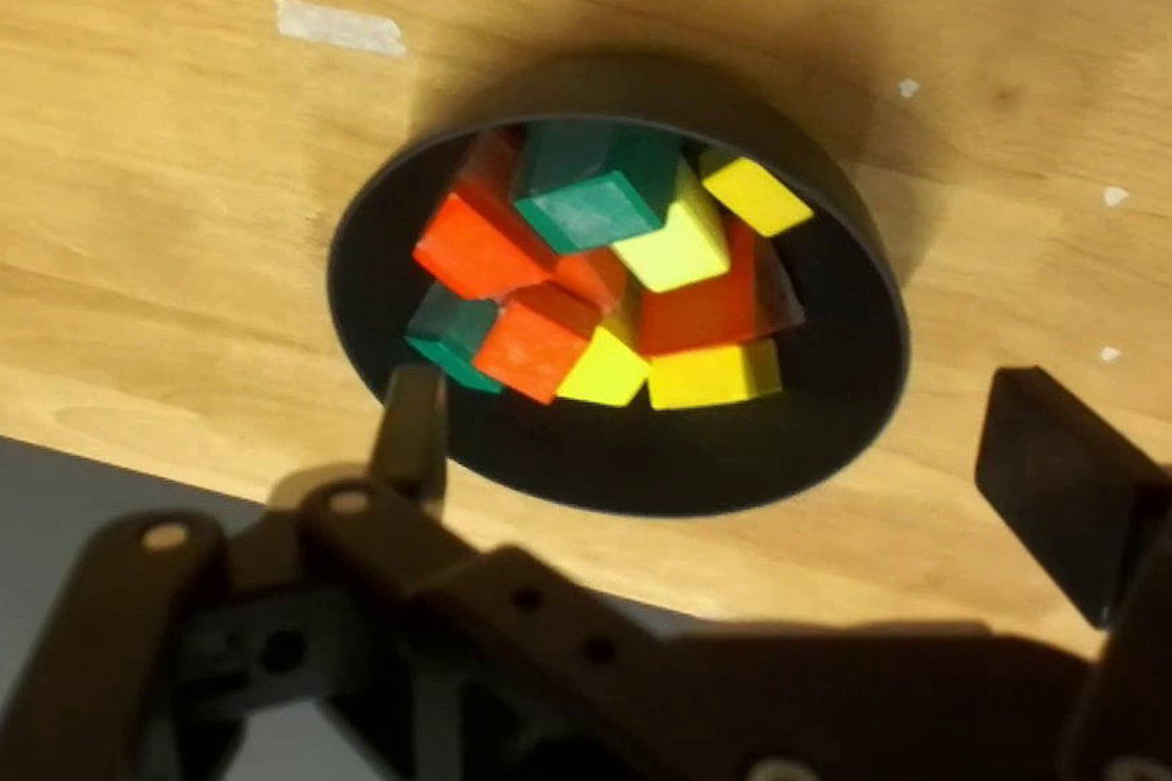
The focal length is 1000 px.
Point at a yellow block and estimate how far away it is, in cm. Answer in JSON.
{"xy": [742, 186], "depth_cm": 29.3}
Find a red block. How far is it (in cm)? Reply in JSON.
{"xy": [536, 343], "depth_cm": 30.9}
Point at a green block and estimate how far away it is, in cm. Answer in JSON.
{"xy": [590, 193], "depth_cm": 27.5}
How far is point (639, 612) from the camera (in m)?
0.54
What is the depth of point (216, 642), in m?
0.11
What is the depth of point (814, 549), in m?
0.46
